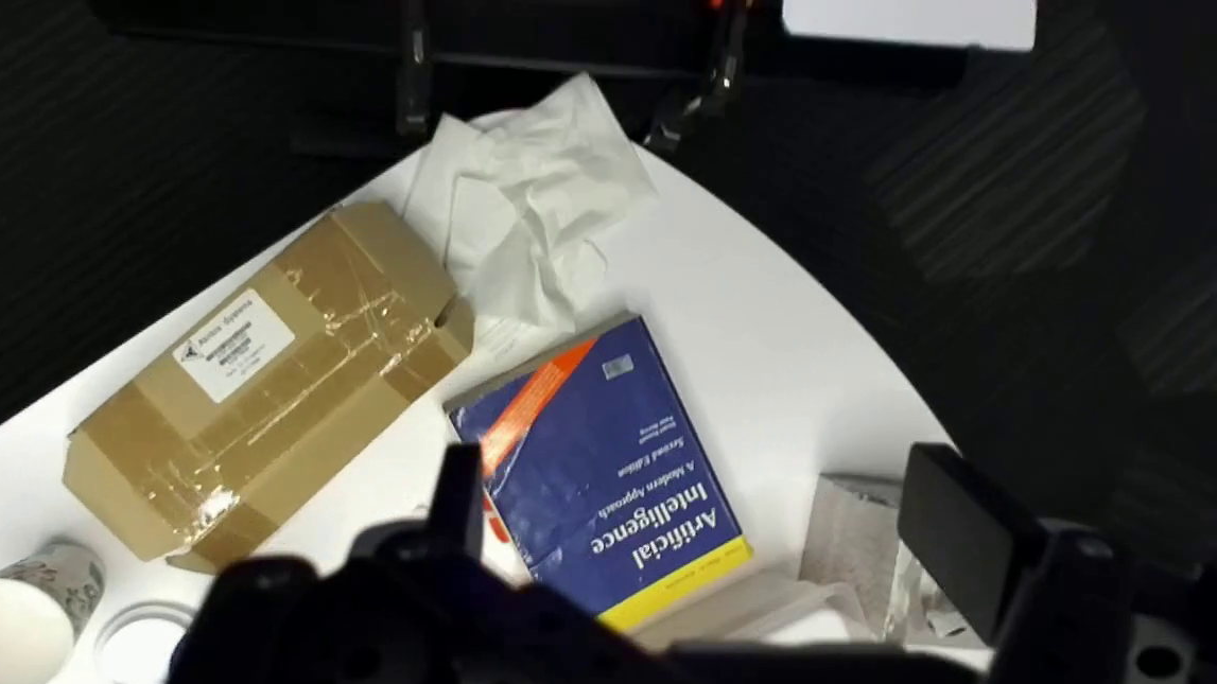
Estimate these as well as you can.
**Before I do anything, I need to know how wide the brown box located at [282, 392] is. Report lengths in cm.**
About 15.1 cm.

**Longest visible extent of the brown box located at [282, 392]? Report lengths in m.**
About 0.317 m.

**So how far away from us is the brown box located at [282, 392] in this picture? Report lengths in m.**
About 0.573 m.

